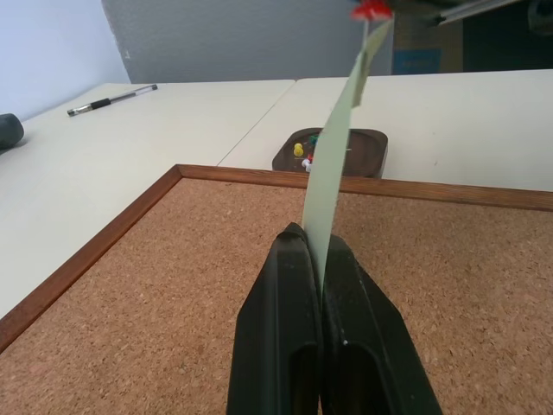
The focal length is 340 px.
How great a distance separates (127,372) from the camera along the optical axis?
0.471ft

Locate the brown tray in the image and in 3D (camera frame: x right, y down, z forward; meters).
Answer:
(363, 142), at (0.074, -0.059, 0.292)

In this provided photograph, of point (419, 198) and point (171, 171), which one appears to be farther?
point (171, 171)

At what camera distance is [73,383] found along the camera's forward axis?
143 millimetres

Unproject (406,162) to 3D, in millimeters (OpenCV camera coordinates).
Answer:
(110, -41, 289)

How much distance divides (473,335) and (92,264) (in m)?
0.20

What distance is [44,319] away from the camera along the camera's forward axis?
0.17 meters

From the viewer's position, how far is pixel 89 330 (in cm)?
16.4

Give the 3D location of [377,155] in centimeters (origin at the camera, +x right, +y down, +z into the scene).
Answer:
(7.9, -4.4, 27.0)

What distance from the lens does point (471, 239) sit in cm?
18.1

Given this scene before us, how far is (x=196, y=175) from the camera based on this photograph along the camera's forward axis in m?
0.28

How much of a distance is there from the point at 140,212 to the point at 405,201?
0.591ft

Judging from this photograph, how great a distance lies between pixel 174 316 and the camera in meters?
0.17

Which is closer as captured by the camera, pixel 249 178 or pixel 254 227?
pixel 254 227

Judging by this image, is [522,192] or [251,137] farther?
[251,137]

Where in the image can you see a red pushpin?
(372, 9)

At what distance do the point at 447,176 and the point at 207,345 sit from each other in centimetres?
21.4

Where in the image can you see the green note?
(340, 147)

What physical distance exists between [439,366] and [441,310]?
0.03 m

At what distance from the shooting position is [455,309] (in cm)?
14.8
